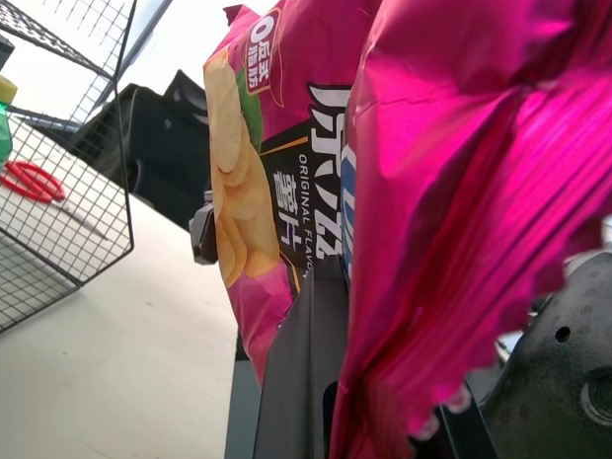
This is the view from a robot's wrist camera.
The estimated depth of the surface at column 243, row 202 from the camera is 5.6 in.
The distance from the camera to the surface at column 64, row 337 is 13.5 in.
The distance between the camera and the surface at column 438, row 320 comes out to 2.4 in.
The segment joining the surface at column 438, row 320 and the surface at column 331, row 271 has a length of 1.2 in.
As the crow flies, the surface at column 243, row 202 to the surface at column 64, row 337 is 11.6 in.
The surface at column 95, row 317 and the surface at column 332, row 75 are 15.4 in apart.
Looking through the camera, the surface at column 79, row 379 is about 12.4 in away.
